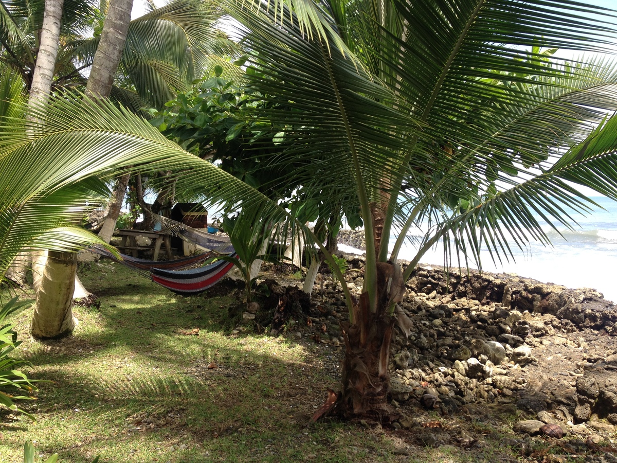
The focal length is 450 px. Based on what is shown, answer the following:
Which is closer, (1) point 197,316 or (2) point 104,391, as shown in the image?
(2) point 104,391

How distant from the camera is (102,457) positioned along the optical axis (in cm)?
201

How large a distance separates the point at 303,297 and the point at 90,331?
6.36 feet

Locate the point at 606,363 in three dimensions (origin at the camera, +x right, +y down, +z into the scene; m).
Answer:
(2.14, 0.95, 3.21)

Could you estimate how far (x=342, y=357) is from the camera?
3633 millimetres

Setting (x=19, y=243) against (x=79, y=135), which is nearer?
(x=79, y=135)

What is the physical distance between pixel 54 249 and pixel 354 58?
6.00 ft

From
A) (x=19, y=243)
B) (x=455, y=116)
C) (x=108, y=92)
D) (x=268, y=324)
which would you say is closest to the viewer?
(x=455, y=116)

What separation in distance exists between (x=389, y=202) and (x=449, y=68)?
70 centimetres

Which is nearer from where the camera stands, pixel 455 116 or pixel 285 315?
pixel 455 116

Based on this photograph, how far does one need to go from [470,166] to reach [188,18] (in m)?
5.42

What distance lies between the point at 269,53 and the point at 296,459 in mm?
1747

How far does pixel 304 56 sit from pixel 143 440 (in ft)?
6.29

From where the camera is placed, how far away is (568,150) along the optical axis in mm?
2010

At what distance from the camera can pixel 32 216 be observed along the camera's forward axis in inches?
94.0

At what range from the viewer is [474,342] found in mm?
3709

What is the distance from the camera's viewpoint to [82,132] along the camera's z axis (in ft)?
6.54

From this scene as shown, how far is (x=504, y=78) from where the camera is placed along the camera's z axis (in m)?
1.56

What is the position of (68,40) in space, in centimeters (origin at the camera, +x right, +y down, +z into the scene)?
(-400, -318, 744)

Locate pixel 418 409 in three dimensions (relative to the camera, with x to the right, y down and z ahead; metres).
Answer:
(0.67, 1.08, 2.72)

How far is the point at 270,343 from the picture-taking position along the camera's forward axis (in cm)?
386

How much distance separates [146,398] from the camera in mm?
2686

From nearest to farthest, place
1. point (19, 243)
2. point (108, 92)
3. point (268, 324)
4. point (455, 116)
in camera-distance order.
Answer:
point (455, 116) → point (19, 243) → point (108, 92) → point (268, 324)
